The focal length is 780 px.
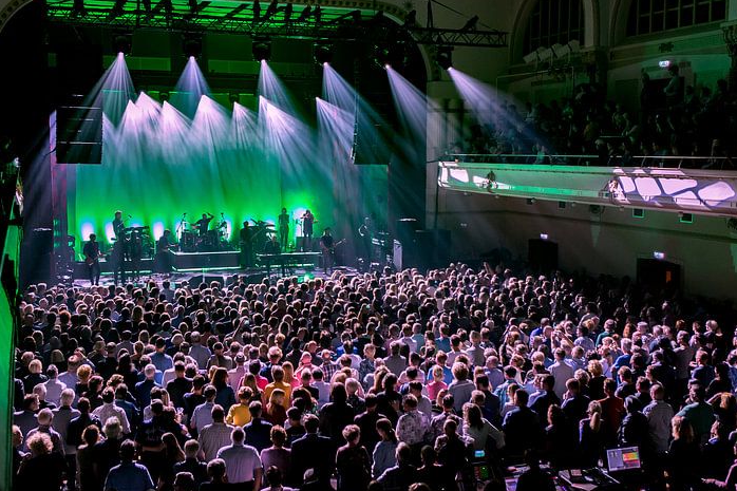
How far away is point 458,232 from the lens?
24778 millimetres

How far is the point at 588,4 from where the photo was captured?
827 inches

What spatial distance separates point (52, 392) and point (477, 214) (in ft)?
59.8

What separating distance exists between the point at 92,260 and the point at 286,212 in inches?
316

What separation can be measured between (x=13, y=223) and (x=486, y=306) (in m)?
8.60

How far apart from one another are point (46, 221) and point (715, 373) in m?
16.9

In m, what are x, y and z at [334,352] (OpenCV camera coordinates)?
(-0.47, 1.45, 10.68)

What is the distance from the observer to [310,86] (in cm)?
2589

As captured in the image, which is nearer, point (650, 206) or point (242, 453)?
point (242, 453)

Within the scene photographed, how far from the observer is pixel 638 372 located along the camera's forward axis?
966cm

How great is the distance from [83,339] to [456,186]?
13906 mm

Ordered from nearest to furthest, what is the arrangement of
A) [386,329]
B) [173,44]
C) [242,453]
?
[242,453], [386,329], [173,44]

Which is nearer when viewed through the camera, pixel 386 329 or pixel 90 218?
pixel 386 329

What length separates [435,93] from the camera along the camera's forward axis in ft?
79.8

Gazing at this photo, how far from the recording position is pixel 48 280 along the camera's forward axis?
19.1 m

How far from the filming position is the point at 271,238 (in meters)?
24.6

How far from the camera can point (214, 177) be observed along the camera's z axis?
2713 cm

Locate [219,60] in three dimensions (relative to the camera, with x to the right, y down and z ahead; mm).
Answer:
(-4828, -5970, 24995)

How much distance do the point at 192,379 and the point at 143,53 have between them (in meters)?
18.0

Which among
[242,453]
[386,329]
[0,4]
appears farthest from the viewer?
[0,4]

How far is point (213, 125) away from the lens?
2635 centimetres

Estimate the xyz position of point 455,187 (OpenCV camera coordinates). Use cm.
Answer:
(254, -170, 2290)
